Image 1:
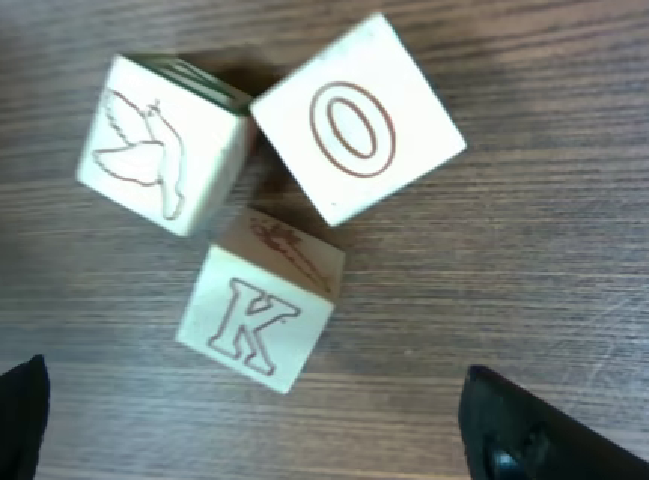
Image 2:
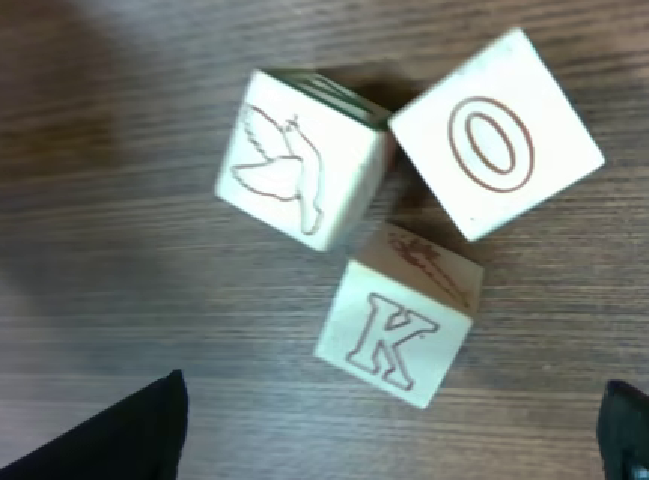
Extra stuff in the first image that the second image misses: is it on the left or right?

Right.

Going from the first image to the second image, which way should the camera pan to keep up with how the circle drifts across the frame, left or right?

Right.

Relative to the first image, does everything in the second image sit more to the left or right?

Right.

